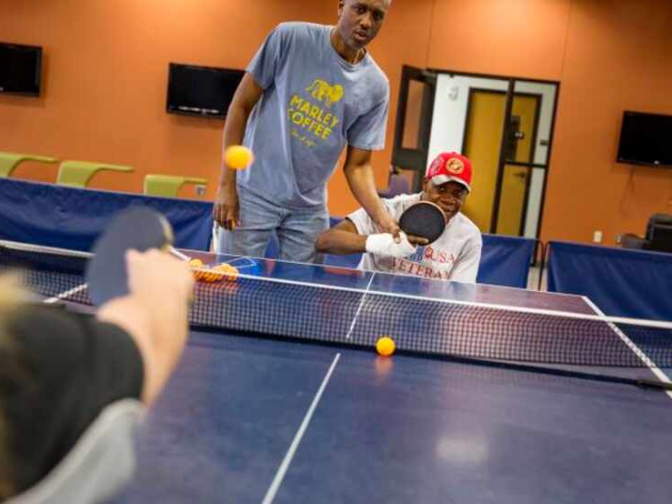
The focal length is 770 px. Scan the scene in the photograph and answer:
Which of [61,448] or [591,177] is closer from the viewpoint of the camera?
[61,448]

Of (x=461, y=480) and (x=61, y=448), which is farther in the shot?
(x=461, y=480)

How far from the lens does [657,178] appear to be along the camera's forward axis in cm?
1041

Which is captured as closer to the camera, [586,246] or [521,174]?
[586,246]

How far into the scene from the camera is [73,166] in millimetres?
9314

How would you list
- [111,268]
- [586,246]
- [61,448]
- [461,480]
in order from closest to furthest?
[61,448], [111,268], [461,480], [586,246]

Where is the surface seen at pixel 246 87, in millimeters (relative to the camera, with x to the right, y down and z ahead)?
(-381, -703, 3303)

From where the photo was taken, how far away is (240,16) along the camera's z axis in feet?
34.0

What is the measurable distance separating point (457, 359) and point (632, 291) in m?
3.21

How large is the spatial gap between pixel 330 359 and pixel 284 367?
0.18 metres

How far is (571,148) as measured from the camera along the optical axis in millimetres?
10554

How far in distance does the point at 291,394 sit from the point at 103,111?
31.4 ft

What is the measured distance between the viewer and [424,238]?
3.37 metres

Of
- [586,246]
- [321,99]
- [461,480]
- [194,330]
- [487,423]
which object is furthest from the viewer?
[586,246]

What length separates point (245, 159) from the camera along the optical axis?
2963 millimetres

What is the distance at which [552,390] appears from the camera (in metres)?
2.19

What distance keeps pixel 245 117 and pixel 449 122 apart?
31.9 feet

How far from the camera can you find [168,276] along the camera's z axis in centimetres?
97

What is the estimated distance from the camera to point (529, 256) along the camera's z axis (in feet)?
16.9

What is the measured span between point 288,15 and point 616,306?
6.75m

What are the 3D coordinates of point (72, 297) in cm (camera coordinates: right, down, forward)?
(-91, 16, 267)

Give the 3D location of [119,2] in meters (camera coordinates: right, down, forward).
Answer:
(-2.92, -3.37, 10.43)

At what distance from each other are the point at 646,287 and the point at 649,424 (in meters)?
3.43
